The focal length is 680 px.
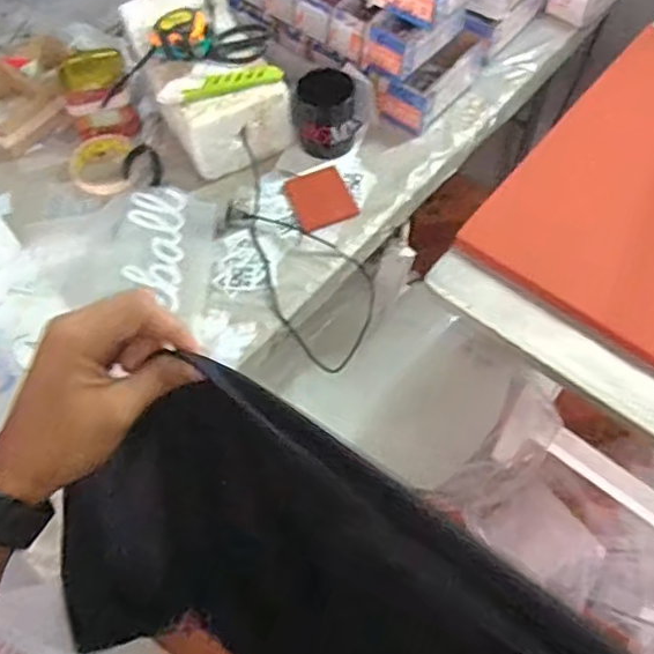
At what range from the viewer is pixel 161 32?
843 millimetres

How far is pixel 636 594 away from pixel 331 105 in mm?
1090

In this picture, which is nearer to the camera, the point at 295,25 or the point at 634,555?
the point at 295,25

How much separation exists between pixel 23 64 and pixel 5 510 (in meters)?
0.847

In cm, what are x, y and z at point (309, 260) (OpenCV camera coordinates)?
(-2.3, -8.7, 86.0)

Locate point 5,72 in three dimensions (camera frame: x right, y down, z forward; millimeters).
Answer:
(-477, -379, 976)

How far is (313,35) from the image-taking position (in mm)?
942

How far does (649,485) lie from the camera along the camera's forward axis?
1.406 m

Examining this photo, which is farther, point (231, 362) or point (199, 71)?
point (199, 71)

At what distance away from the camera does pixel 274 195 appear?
0.905 m

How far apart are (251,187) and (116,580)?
0.554 metres

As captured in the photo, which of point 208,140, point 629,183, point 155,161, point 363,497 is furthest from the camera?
point 155,161

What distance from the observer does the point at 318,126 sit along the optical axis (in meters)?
0.892

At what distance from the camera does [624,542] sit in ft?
4.517

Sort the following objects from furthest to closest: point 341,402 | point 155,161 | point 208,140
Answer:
point 341,402
point 155,161
point 208,140

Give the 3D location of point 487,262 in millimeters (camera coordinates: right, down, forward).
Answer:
(167, -69, 702)

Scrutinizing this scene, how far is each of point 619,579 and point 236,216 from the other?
1.037m

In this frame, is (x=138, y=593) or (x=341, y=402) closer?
(x=138, y=593)

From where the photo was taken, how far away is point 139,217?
0.880 meters

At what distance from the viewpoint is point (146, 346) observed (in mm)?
385

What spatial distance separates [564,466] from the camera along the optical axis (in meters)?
1.408

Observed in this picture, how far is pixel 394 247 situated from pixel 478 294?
0.932ft

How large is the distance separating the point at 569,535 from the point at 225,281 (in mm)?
940
